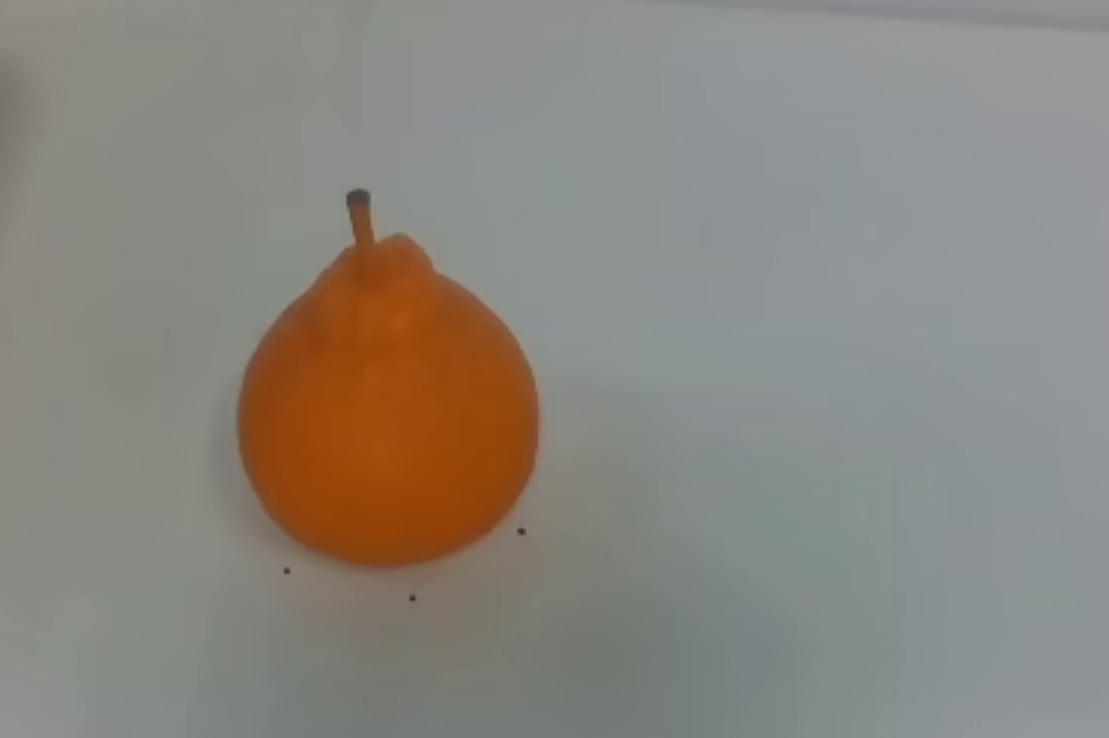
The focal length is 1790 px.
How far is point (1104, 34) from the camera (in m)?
0.658
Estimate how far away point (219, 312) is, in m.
0.573
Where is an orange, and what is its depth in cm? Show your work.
Location: (384, 419)
Edges: (281, 531), (488, 308)
Size in the image = sqrt((488 - 281)**2 + (531 - 308)**2) = 304 px
Real size ~ 8.2 cm
Depth = focal length * real size / size in the image = 1790 * 8.2 / 304 = 48.3 cm
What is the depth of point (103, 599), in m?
0.493
